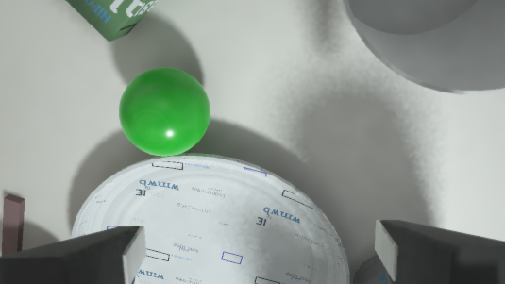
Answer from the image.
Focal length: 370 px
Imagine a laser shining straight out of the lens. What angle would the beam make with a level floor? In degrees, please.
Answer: 62 deg.
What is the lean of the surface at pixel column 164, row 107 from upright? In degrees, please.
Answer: 56 deg.
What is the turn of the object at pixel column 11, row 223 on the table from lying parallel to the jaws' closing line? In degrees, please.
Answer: 72 deg.
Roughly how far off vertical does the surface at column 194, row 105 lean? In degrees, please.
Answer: 25 deg.
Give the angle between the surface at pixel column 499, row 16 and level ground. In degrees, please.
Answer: 89 deg.
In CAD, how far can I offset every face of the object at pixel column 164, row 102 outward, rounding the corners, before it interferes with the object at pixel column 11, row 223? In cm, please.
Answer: 10 cm.
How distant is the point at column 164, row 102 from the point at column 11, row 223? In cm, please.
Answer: 15 cm.
